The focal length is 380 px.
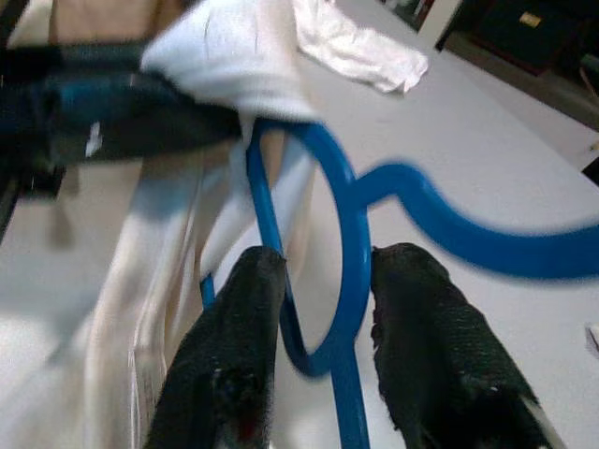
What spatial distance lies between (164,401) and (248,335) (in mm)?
17

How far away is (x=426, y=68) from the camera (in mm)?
612

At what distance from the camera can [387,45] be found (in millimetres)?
579

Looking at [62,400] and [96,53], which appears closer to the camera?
[96,53]

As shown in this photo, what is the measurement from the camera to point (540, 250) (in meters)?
0.061

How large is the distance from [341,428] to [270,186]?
0.074 m

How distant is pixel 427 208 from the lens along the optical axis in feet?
0.249

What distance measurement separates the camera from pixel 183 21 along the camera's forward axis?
103 millimetres

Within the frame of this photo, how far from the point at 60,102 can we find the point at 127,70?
2.0cm

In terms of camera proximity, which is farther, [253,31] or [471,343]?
[253,31]

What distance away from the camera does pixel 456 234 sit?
0.230 feet

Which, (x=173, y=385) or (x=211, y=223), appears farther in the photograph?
(x=211, y=223)

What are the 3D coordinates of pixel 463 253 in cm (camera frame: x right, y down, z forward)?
(3.1, 0.6, 6.9)

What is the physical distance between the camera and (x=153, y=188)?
0.136 m

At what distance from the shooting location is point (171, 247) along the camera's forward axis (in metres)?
0.138

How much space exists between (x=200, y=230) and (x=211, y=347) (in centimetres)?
8.4

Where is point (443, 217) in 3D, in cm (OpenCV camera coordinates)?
(2.8, 0.0, 7.3)

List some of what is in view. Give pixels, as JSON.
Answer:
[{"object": "blue hanger", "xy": [346, 235]}]
